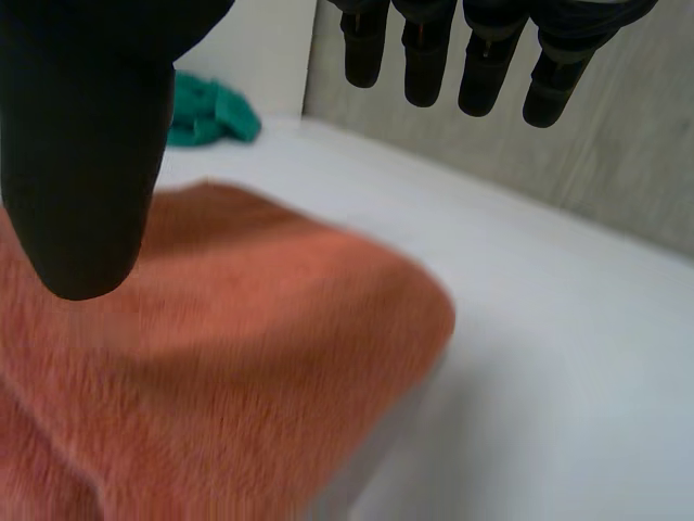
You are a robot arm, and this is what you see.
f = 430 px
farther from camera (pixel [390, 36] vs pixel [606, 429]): pixel [390, 36]
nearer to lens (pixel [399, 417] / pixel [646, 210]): pixel [399, 417]
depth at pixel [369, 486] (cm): 17.5
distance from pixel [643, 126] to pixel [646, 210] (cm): 10.7
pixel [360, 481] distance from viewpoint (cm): 17.6
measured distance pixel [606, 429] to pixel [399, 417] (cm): 11.6
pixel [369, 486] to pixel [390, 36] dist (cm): 76.7
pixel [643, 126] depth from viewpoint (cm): 53.7
